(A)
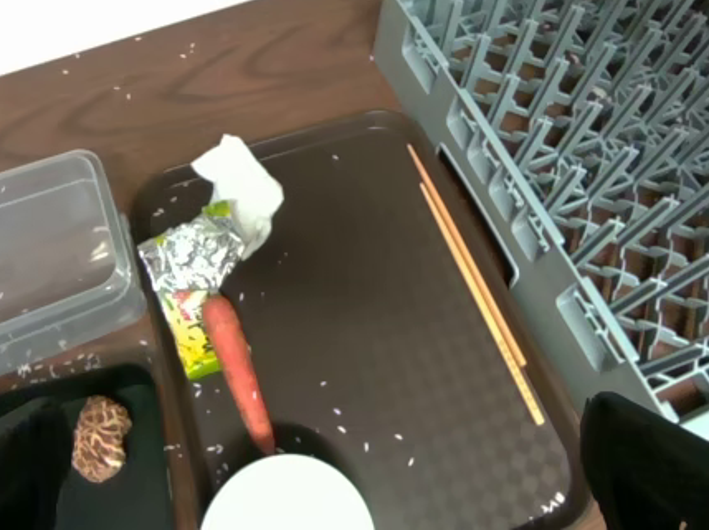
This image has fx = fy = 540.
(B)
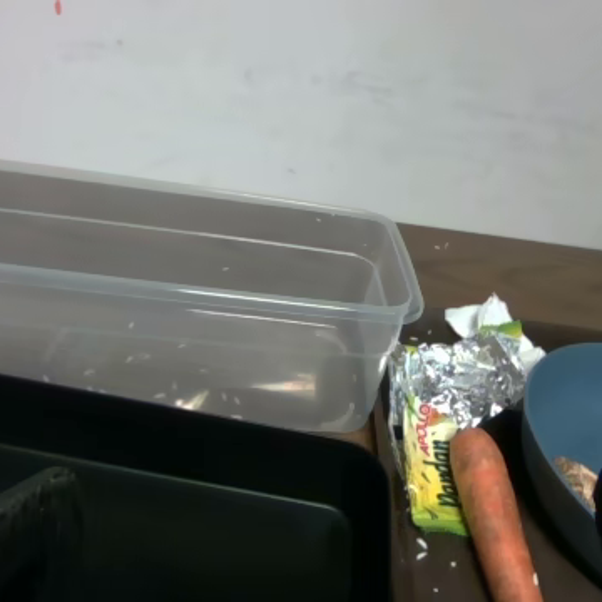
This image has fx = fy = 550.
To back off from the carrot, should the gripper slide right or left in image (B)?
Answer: left
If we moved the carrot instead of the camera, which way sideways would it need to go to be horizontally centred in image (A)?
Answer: right
